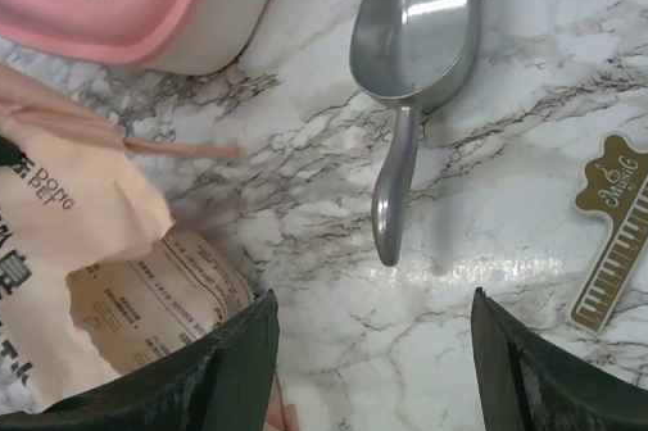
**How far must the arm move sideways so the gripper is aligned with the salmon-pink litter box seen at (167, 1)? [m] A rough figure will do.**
left: 0.14 meters

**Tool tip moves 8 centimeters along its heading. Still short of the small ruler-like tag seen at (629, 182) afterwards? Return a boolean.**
true

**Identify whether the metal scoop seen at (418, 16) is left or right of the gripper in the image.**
right

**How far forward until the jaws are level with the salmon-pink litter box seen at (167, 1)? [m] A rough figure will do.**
0.26 meters

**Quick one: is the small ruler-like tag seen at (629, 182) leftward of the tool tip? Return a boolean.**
false

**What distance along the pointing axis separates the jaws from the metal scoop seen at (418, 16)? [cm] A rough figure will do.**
25 centimeters

